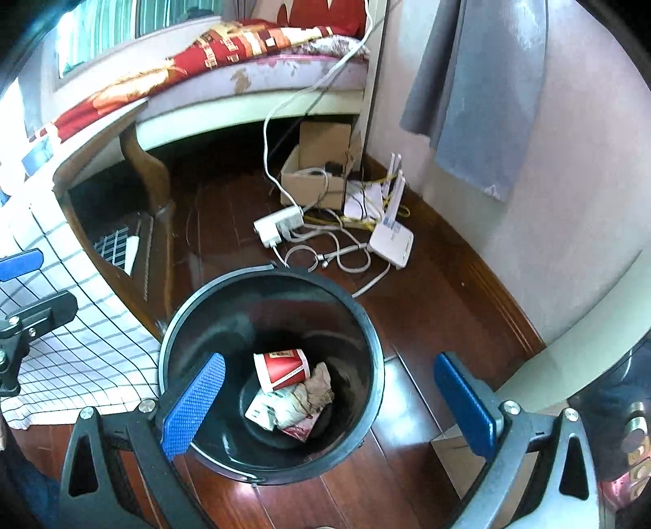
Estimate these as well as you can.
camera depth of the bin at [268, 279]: 305mm
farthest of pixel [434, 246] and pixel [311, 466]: Pixel [434, 246]
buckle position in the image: Buckle not found
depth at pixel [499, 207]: 487mm
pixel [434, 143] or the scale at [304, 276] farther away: Can't see any scale
